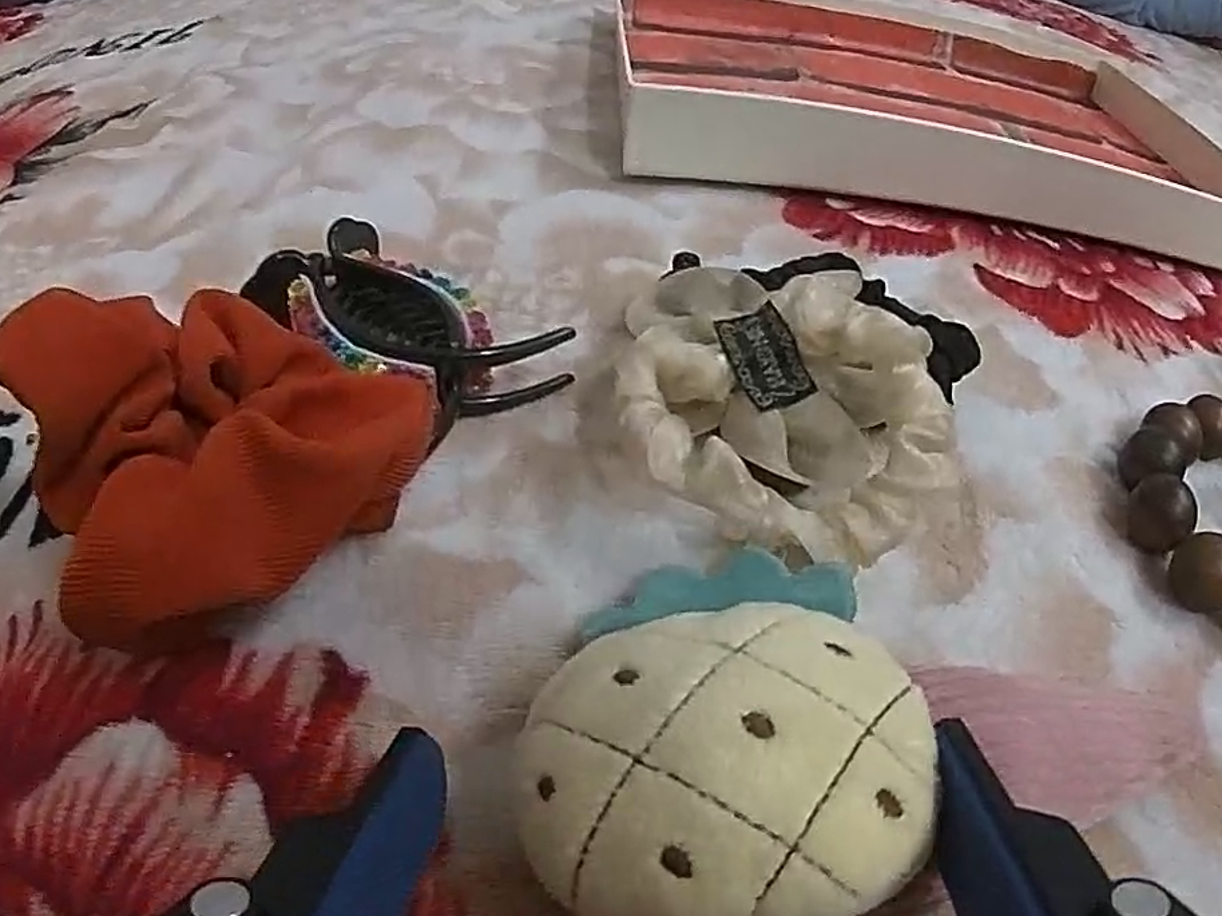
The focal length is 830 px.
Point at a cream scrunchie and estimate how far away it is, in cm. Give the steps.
Location: (865, 448)
Edge pixels: (616, 411), (952, 421)
Apparent size = √((952 − 616)² + (421 − 411)²) = 336 px
Actual size ≈ 6.7 cm
Depth = focal length × actual size ÷ apparent size = 830 × 6.7 ÷ 336 = 16.6 cm
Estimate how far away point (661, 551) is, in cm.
16.9
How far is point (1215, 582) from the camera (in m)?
0.164
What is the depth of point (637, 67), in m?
0.358
